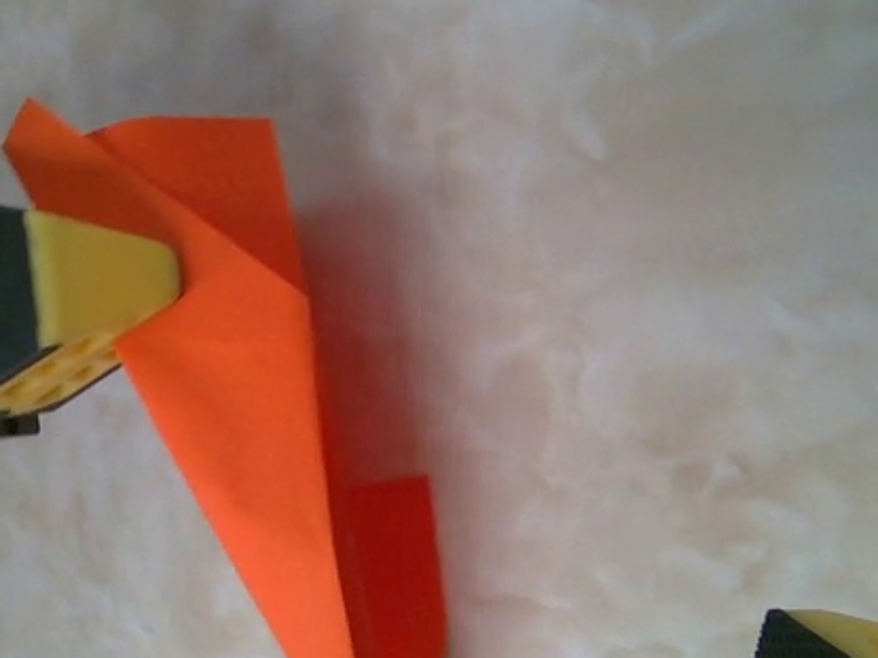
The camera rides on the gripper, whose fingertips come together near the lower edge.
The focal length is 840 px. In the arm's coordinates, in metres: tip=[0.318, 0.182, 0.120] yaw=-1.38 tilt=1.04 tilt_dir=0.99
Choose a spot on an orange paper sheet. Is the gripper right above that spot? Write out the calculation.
Orange paper sheet: pixel (337, 557)
Where the gripper would land: (787, 585)
Error right in the picture: about -0.089 m
Error up in the picture: about 0.004 m
Picture right, in the arm's axes = (cos(yaw), sin(yaw)) = (cos(-1.38), sin(-1.38)) = (0.190, -0.982)
Picture up, in the arm's axes = (-sin(yaw), cos(yaw)) = (0.982, 0.190)
Move = error right * picture right + error up * picture up = -0.089 * (0.190, -0.982) + 0.004 * (0.982, 0.190) = (-0.013, 0.088) m
Target = tip + move = (0.318, 0.182) + (-0.013, 0.088) = (0.305, 0.270) m
Distance to move = sqrt((-0.013)^2 + 0.088^2) = 0.089 m
Lined up (within 0.02 m)? 0.089 >= 0.02, so no
